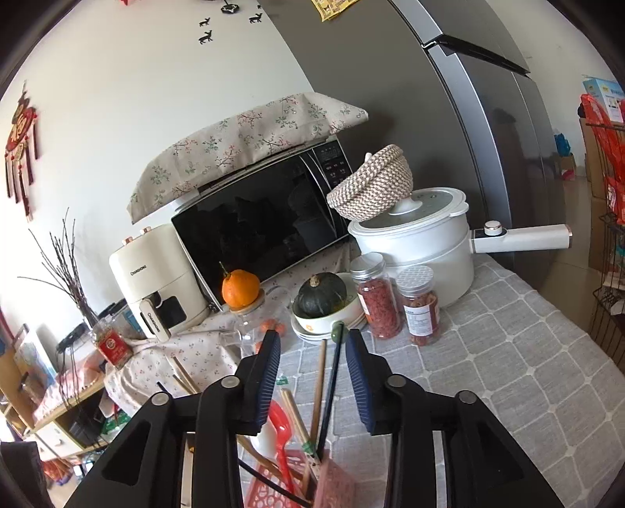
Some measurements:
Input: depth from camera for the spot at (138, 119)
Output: 0.569 m.
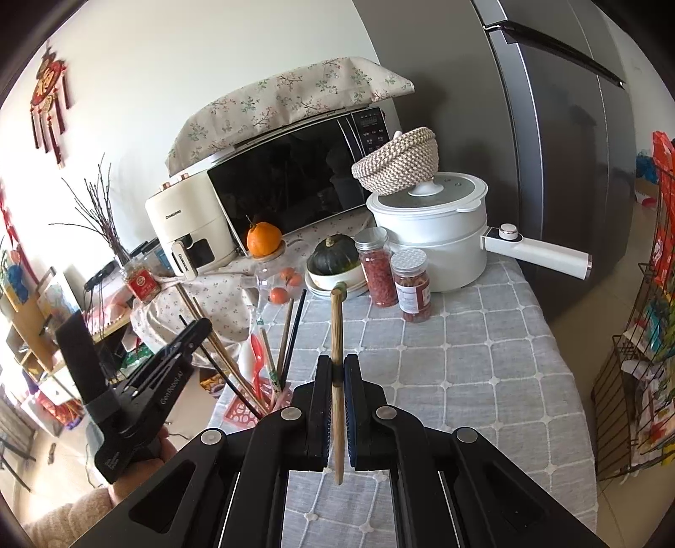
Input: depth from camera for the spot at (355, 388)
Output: 0.096 m.
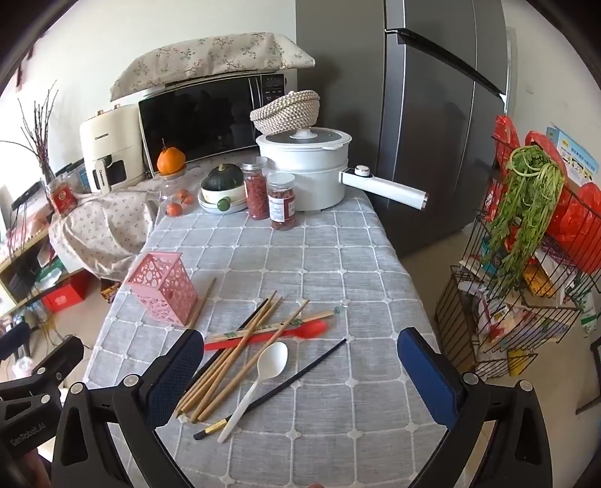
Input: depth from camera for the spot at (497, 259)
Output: 0.341 m.
